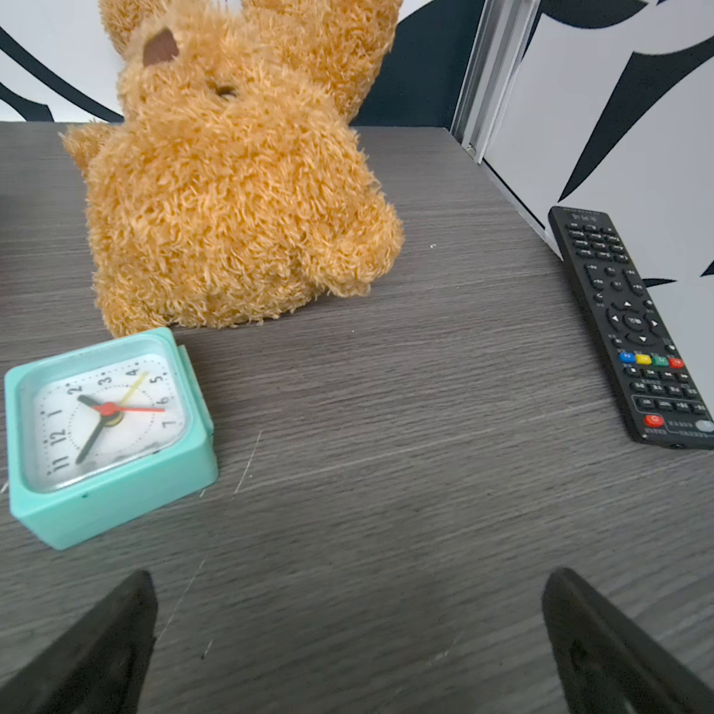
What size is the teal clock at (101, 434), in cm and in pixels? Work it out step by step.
Actual size ≈ 6.6 cm
Edge pixels: (78, 350), (126, 520)
Apparent size = sqrt((126 - 78)^2 + (520 - 350)^2) = 177 px
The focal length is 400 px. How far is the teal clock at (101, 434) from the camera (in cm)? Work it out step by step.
Distance = focal length * actual size / apparent size = 400 * 6.6 / 177 = 14.9 cm
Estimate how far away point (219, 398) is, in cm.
18.7
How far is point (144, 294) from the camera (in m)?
0.18
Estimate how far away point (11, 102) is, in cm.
34.7
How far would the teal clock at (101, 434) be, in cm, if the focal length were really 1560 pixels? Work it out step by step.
Distance = focal length * actual size / apparent size = 1560 * 6.6 / 177 = 58.2 cm
